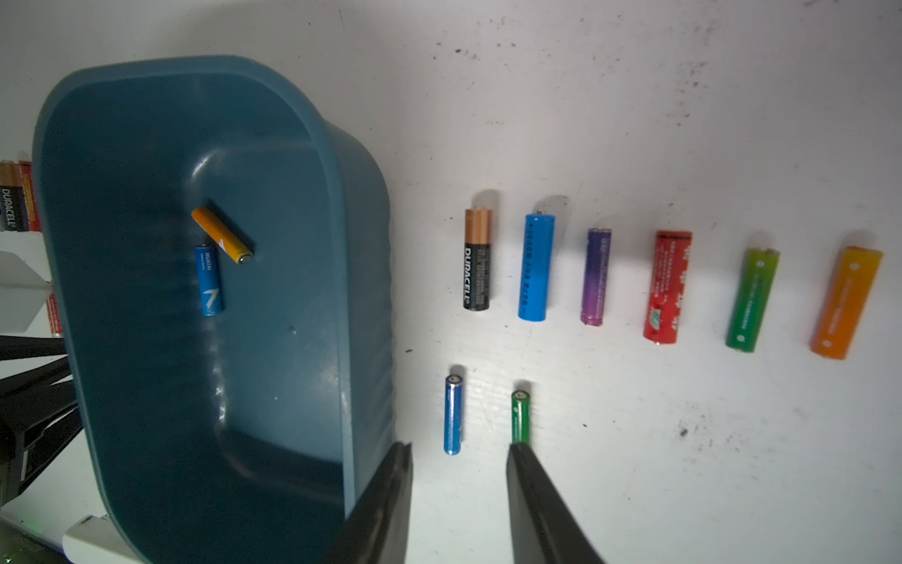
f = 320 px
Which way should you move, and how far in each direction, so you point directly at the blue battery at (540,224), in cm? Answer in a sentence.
You'd go 4.0 cm right and 4.4 cm up.
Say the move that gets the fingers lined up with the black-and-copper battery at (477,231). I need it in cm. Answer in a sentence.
1.2 cm right and 3.9 cm up should do it.
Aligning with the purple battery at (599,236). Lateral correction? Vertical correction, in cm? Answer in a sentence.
You'd go 6.7 cm right and 4.0 cm up.
